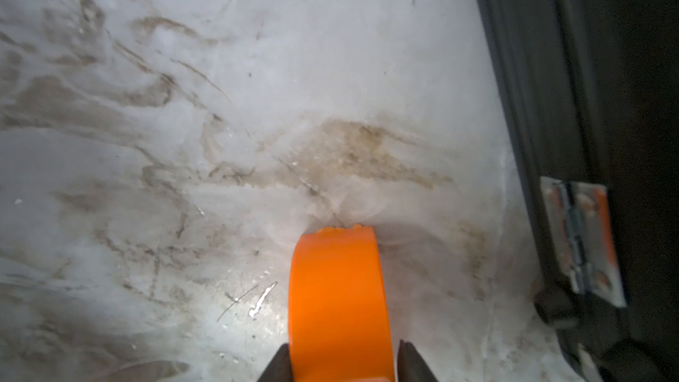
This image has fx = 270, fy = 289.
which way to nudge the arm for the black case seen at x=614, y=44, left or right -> Right for the black case seen at x=614, y=44.
